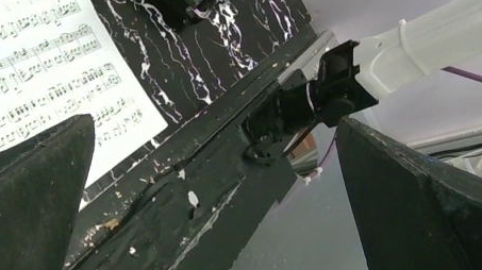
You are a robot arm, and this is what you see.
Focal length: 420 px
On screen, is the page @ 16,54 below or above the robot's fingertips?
above
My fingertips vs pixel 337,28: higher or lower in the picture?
lower
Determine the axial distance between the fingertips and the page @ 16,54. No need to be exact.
approximately 16 centimeters
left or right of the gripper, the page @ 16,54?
left
